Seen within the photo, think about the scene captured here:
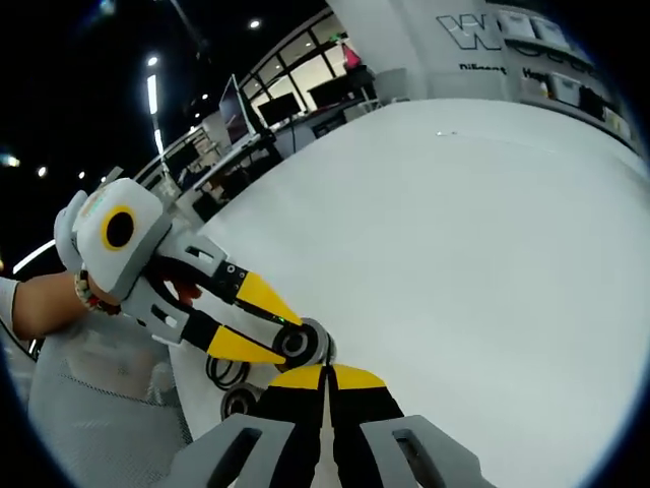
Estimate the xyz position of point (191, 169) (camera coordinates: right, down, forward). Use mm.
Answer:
(-2282, -1485, 2852)

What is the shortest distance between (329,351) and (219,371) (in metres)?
0.113

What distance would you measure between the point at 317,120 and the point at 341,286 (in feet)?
6.684

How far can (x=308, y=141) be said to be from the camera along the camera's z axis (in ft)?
5.990

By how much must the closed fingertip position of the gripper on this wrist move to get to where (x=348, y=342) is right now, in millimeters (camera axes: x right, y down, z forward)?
(10, -4, 13)

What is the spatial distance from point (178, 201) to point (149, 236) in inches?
139.65

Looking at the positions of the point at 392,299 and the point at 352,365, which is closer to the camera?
the point at 352,365

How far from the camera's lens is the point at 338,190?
0.305m

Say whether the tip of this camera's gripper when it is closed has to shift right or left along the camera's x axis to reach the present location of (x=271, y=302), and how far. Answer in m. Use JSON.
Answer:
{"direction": "left", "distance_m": 0.041}

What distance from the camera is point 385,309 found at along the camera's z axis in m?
0.145

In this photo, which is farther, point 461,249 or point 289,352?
point 461,249

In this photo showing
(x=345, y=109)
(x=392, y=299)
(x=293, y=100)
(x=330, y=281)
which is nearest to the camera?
(x=392, y=299)

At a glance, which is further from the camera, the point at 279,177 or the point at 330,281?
the point at 279,177

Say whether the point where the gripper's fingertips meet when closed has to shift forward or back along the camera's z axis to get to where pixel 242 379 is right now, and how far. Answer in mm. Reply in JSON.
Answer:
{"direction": "forward", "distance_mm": 21}

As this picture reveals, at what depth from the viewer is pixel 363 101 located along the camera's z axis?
5.902 feet

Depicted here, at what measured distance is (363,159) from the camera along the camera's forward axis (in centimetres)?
36.2

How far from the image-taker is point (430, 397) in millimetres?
91

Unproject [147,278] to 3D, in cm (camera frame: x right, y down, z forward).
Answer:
(-13.4, 1.5, 11.8)

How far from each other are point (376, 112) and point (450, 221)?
811 millimetres

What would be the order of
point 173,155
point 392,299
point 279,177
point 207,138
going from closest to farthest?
point 392,299, point 279,177, point 173,155, point 207,138

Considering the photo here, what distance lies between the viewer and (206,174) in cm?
53.8

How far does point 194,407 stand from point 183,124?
5266mm

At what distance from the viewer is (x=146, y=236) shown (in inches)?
4.29

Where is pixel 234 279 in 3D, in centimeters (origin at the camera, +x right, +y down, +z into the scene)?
(-6.4, 1.4, 13.6)

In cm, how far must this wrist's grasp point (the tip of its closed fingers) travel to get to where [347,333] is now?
2.2

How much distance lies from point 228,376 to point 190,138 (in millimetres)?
5352

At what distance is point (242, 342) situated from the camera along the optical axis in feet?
0.388
